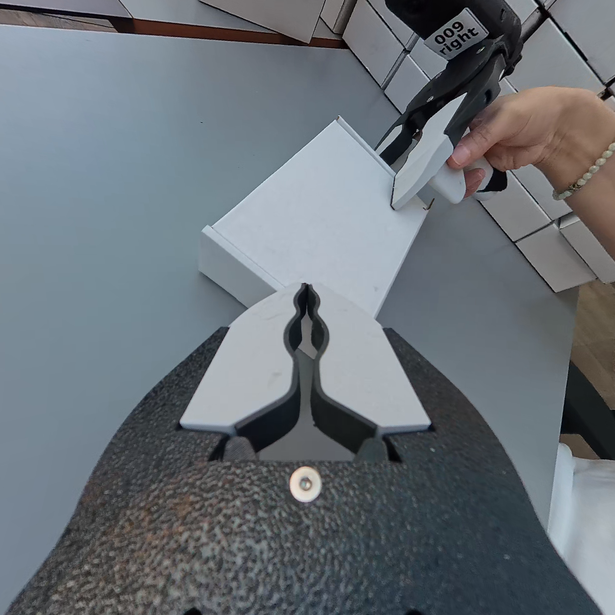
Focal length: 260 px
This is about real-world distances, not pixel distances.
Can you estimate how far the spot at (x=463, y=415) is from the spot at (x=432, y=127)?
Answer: Roughly 22.2 centimeters
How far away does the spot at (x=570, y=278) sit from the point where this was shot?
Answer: Roughly 40.2 centimeters
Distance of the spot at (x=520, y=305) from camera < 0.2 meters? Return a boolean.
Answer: False
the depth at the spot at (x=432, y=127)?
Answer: Roughly 20.0 centimeters
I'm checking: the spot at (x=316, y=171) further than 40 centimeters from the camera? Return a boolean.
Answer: False
